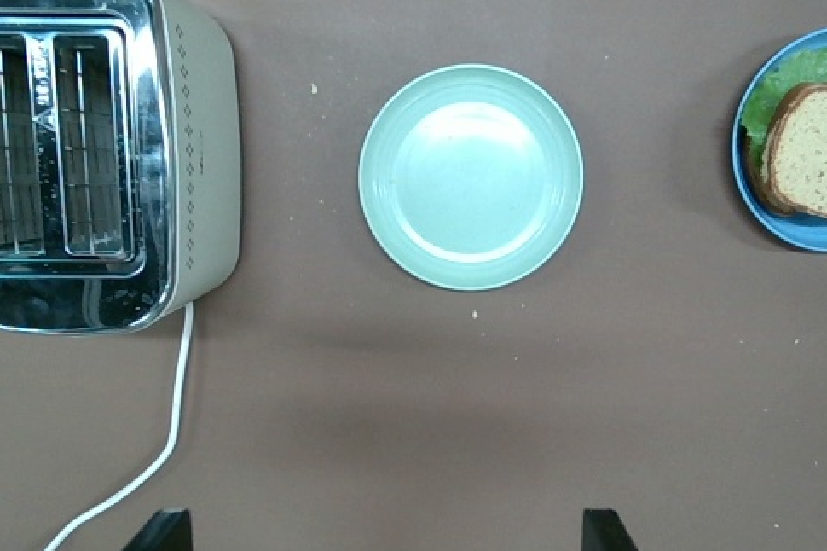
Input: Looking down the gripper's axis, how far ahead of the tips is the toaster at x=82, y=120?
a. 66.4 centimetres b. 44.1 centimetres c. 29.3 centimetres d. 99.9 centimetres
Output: c
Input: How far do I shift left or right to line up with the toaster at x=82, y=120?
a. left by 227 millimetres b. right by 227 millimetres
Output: a
